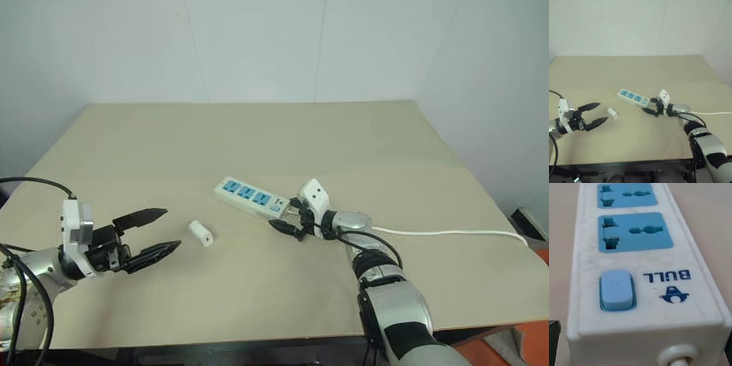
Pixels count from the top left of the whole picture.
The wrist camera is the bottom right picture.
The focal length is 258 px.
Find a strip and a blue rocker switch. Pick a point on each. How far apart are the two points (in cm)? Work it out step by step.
Strip: pixel (638, 255), depth ≈ 10.6 cm
Blue rocker switch: pixel (617, 289), depth ≈ 8.9 cm
Difference in the image plane ≈ 1.7 cm
Depth difference = 10.6 - 8.9 = 1.7 cm
Straight-line distance = √(difference in the image plane² + depth difference²) = √(1.7² + 1.7²) = 2.4 cm
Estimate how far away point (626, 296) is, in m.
0.087
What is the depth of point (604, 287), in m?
0.090
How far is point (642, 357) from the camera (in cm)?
9.1
